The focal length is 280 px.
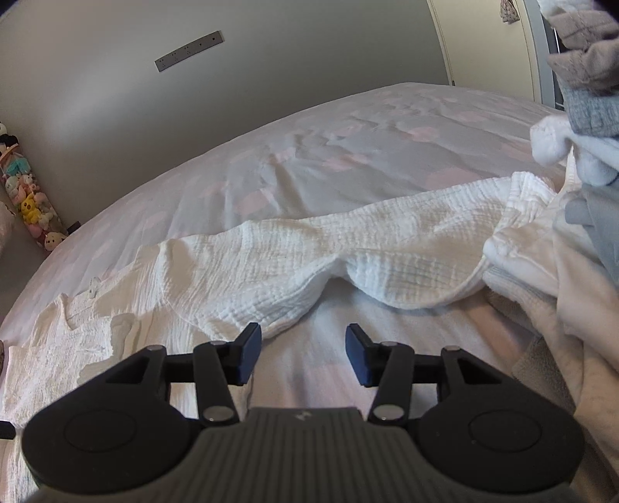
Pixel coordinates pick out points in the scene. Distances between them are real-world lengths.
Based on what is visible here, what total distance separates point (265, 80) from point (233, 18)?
0.49m

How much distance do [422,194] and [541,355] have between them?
207mm

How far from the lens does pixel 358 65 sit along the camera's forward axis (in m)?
1.57

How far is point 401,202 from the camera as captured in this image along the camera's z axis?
290mm

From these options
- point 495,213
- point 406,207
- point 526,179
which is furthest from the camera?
point 406,207

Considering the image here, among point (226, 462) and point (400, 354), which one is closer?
point (226, 462)

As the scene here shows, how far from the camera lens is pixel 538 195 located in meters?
0.17

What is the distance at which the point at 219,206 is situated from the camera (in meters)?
0.47

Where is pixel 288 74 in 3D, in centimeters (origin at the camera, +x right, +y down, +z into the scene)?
(-9.2, -113.8, 153.2)

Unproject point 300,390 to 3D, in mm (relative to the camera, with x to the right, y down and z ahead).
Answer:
(-2, 88, 177)

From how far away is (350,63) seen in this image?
1.55m

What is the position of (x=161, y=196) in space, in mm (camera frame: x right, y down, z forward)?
(-373, -163, 688)

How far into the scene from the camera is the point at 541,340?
12.7 centimetres

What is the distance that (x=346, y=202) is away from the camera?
338 millimetres

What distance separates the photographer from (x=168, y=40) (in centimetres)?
125.4

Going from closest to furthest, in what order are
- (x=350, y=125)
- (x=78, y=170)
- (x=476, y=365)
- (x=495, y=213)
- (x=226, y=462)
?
1. (x=226, y=462)
2. (x=476, y=365)
3. (x=495, y=213)
4. (x=350, y=125)
5. (x=78, y=170)

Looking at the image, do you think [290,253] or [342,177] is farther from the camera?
[342,177]

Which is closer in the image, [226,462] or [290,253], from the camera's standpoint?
[226,462]

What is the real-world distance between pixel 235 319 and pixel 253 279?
2.13 inches

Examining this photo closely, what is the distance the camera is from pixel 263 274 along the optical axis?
0.924 feet

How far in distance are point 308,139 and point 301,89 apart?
1.26 meters

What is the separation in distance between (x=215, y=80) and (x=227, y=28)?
0.37m

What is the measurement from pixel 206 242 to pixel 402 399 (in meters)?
0.35
